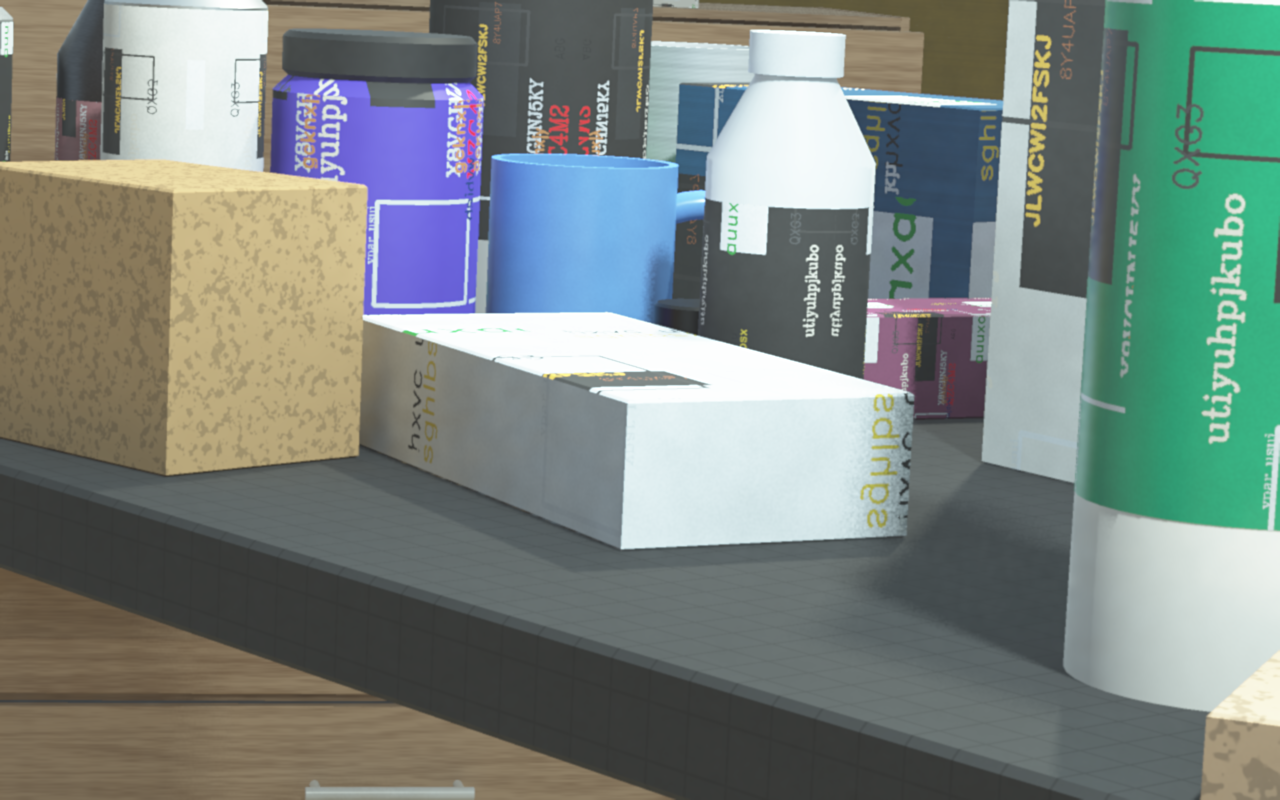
Given the box at pixel (180, 314) and the spot at (678, 186), return the one closer to the camera. -> It looks like the box at pixel (180, 314) is nearer.
How far does the bottle at pixel (790, 211) lie from the point of view of this shot in inches? -> About 40.3 in from the camera.
Estimate how far from the lens the spot at (45, 146) is. (Unit: inches) -> Around 103.6 in.
Next: the spot at (738, 328) or the spot at (785, 488), which is closer to the camera? -> It looks like the spot at (785, 488) is nearer.
Could you check if the spot at (668, 134) is closer to the camera than 40 in? (Y/N) -> N.
Which is at less depth: the spot at (891, 257) or the spot at (1049, 251)? -> The spot at (1049, 251) is nearer the lens.
